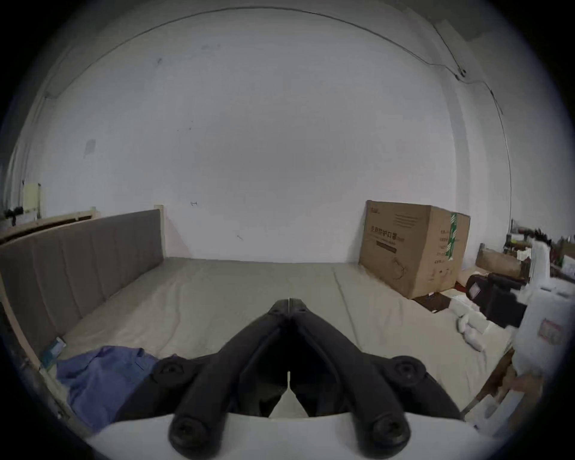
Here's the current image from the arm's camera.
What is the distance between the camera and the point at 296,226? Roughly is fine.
1165 mm.
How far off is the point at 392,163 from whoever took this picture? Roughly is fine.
1153 mm.
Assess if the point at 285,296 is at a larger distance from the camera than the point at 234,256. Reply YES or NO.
NO.
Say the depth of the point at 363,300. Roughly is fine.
721 mm.
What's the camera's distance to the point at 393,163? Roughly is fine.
1154 mm.
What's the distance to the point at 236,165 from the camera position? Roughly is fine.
1041 mm.
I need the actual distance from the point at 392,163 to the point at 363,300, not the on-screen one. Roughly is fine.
1096 mm.
